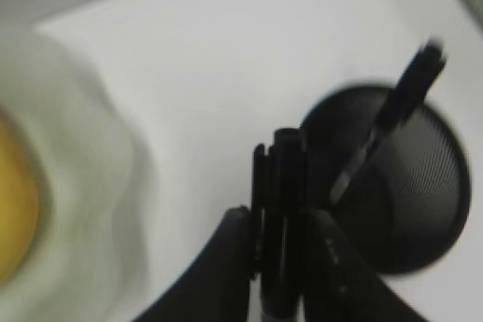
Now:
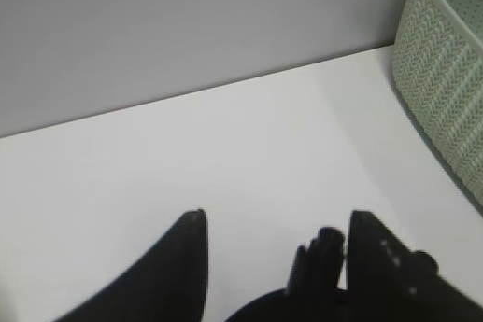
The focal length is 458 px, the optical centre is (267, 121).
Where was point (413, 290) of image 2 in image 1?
on the gripper
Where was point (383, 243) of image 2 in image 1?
on the gripper
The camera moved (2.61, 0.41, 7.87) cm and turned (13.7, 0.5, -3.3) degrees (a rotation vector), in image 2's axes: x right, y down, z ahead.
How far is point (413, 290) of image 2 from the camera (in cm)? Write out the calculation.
In image 1: it moves with the camera, so can't triangulate
Depth ~ 8.0 cm
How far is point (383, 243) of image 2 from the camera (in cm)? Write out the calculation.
In image 1: it moves with the camera, so can't triangulate
Depth ~ 9.8 cm
